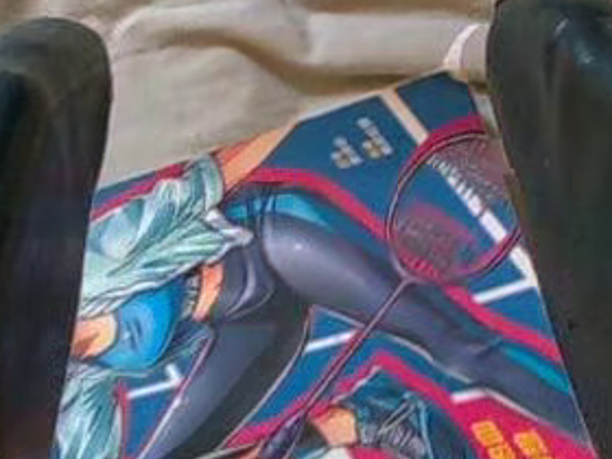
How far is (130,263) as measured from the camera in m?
0.297

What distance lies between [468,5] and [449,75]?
43 mm

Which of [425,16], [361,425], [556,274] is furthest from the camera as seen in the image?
[425,16]

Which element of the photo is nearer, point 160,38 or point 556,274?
point 556,274

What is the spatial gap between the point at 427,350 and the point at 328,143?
0.255 ft

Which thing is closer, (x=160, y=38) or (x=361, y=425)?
(x=361, y=425)

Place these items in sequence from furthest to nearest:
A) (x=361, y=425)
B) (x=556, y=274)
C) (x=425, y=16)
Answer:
(x=425, y=16) > (x=361, y=425) > (x=556, y=274)

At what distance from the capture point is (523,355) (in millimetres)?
245

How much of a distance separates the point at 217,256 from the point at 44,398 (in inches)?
8.26

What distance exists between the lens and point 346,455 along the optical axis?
0.251 meters

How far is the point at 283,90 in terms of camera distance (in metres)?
0.323

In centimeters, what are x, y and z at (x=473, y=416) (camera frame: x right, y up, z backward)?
(4.5, -5.0, -24.4)

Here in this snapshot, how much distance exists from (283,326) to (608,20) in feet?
0.659

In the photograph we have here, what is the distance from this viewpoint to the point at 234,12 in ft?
1.133

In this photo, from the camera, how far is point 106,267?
0.300 metres

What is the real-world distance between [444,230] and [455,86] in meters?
0.051

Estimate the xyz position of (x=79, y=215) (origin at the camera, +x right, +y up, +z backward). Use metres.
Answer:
(-0.023, 0.002, -0.086)

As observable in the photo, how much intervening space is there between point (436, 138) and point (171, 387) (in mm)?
114

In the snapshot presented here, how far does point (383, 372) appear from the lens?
257 millimetres

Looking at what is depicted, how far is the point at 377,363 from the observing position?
0.258m

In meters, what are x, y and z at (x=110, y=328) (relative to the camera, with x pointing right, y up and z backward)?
(-0.065, -0.032, -0.288)

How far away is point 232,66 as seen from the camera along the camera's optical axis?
1.096 feet
